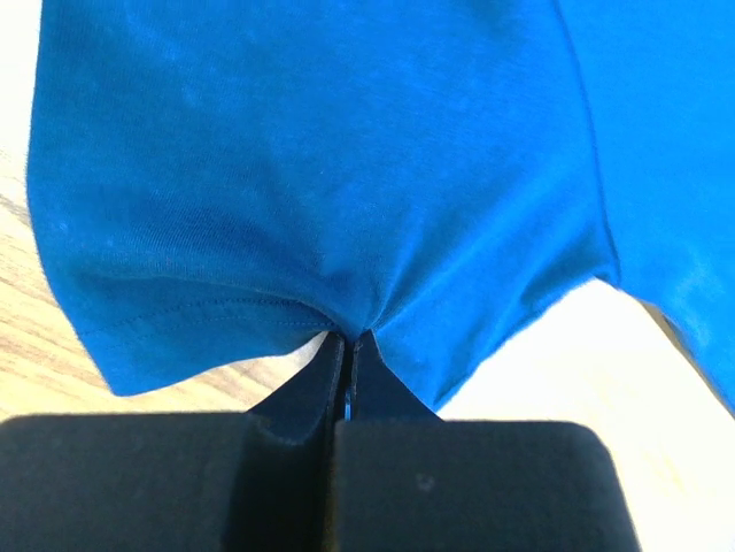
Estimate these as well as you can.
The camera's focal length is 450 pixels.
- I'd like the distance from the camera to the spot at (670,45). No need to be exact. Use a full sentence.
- Relative to the camera, the spot at (670,45) sits at a depth of 0.14 meters.
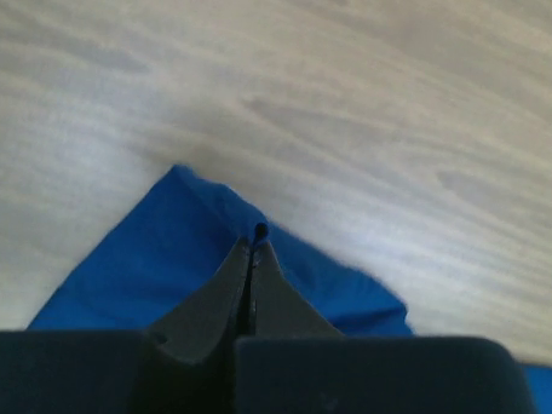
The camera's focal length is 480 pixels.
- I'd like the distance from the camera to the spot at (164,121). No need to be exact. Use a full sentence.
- Relative to the camera, the spot at (164,121) sits at a depth of 0.24 meters.
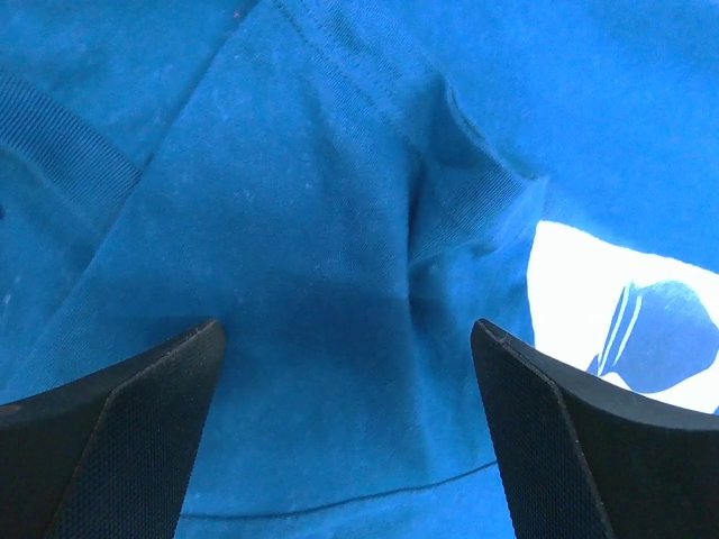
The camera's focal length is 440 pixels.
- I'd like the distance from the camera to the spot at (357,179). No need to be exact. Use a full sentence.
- Relative to the camera, the spot at (357,179) sits at a depth of 0.16 meters.
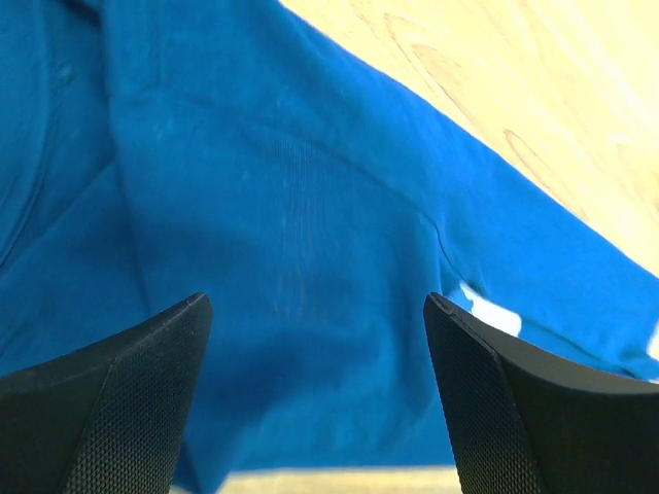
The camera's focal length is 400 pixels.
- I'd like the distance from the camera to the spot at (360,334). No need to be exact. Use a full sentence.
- Relative to the camera, the spot at (360,334) sits at a depth of 0.24 meters.
